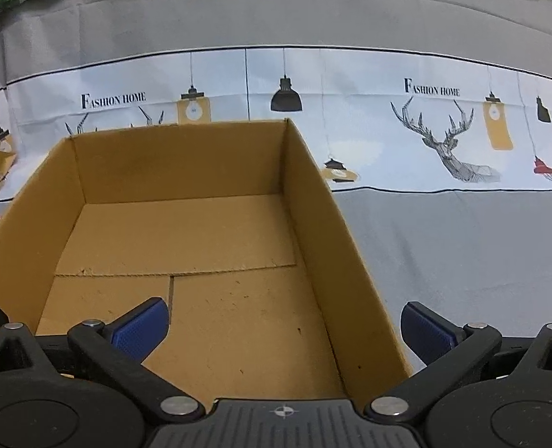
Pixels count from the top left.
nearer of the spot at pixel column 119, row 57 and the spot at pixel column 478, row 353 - The spot at pixel column 478, row 353.
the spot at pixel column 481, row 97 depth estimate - 24.8 inches.
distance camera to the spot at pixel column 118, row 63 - 21.9 inches.
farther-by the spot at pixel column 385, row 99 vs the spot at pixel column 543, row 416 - 22.7 inches.
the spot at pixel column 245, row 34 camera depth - 22.4 inches.
